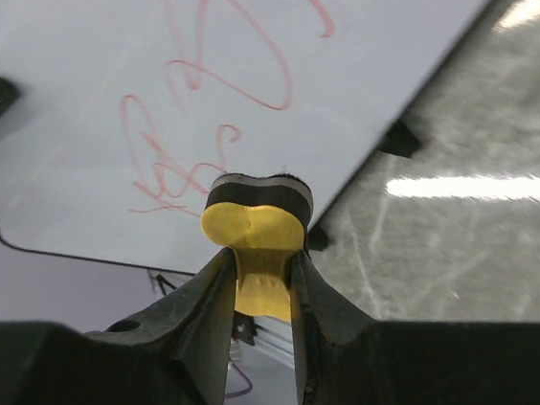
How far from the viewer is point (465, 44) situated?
0.245m

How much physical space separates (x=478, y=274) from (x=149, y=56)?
28.2 centimetres

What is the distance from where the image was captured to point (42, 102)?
26.2cm

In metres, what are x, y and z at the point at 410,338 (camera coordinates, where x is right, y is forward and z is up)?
(0.012, 0.032, -0.012)

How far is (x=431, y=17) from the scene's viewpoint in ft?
0.708

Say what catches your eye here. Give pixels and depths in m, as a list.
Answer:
- eraser [255, 232]: 0.127 m
- board [106, 96]: 0.259 m
- scribbles [200, 68]: 0.241 m

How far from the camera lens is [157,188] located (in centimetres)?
32.8

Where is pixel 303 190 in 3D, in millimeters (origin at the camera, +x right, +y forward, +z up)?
(11, 130, 4)

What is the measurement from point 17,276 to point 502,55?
32.12 inches

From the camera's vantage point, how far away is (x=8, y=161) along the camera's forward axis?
0.290m

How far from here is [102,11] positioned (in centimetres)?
21.4

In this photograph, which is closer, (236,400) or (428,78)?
(428,78)

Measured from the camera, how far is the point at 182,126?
0.913 ft

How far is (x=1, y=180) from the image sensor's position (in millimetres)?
298

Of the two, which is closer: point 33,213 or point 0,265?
point 33,213

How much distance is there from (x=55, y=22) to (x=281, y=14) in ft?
0.431

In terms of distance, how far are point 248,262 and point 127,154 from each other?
0.202 m
